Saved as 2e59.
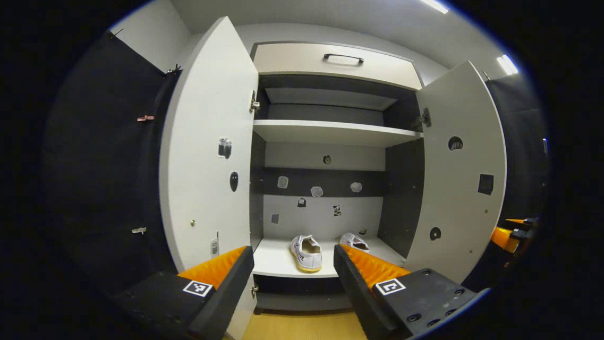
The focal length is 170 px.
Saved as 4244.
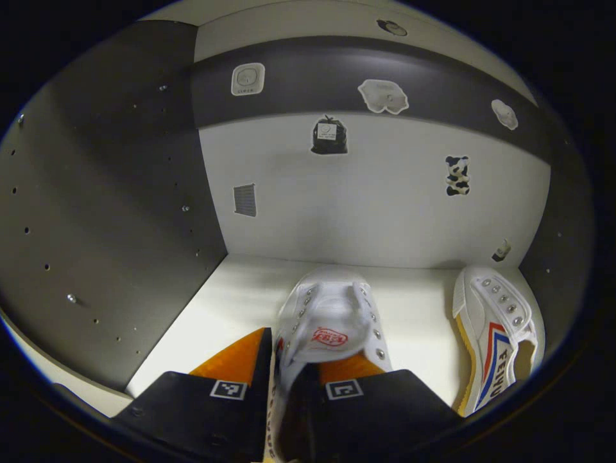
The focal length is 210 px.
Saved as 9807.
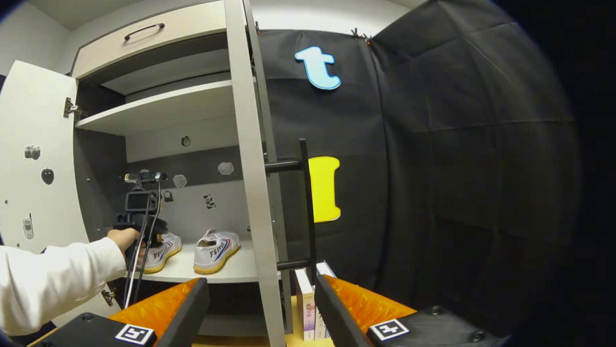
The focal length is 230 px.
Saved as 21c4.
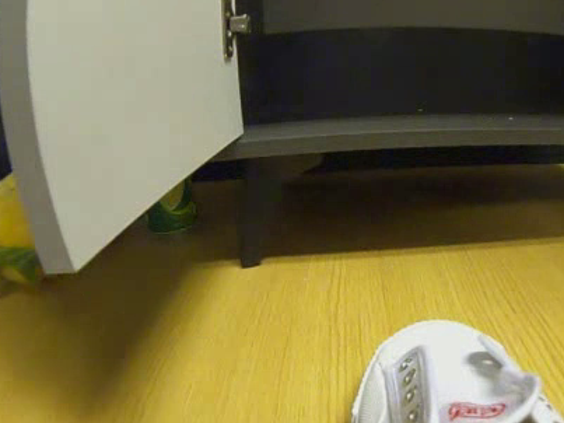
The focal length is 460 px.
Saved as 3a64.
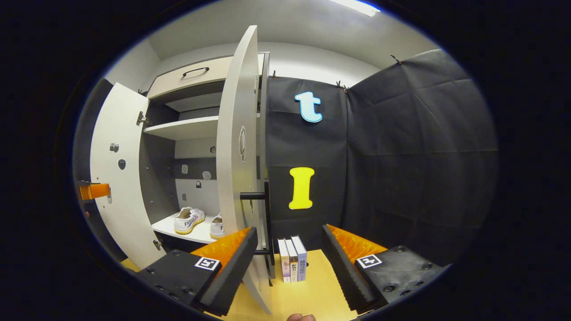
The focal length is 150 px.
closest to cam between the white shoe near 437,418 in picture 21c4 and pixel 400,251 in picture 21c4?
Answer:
white shoe near 437,418 in picture 21c4
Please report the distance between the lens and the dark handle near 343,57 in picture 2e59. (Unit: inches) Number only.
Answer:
14.5
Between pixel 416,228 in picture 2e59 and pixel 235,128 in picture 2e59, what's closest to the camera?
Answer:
pixel 235,128 in picture 2e59
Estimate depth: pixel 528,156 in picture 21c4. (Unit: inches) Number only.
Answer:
23.7
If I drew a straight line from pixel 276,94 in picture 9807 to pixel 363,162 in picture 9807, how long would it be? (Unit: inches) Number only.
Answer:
21.6
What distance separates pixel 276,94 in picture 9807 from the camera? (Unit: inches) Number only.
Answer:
37.3
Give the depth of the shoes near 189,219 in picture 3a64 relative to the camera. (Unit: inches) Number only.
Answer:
16.7
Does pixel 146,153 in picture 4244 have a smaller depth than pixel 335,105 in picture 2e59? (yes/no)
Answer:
Yes
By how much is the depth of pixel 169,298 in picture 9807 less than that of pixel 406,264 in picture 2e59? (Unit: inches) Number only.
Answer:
10.6
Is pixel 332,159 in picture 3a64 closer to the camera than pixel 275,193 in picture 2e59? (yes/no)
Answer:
No
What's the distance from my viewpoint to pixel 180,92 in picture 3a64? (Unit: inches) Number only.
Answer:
14.7
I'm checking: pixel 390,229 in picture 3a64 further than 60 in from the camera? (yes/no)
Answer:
No
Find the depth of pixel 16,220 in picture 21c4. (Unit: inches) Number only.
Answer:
16.1
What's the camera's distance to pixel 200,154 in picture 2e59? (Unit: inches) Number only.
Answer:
6.9
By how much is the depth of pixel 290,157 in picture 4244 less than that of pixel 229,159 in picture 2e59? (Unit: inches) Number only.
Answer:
3.0
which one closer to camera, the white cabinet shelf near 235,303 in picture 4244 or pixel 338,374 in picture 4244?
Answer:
pixel 338,374 in picture 4244
